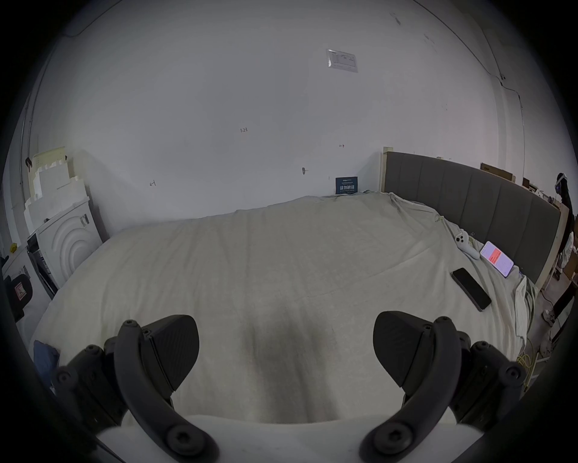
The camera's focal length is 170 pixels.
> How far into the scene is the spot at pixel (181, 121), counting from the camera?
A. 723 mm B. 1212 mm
A.
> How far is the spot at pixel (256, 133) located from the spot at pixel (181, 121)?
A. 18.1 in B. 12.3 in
A.
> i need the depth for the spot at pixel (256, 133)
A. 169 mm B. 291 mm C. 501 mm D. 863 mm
D.
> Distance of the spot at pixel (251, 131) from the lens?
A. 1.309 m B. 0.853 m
B.
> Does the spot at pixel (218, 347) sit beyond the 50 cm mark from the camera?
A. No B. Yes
A.
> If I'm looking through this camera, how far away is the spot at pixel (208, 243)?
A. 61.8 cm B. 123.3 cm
A.
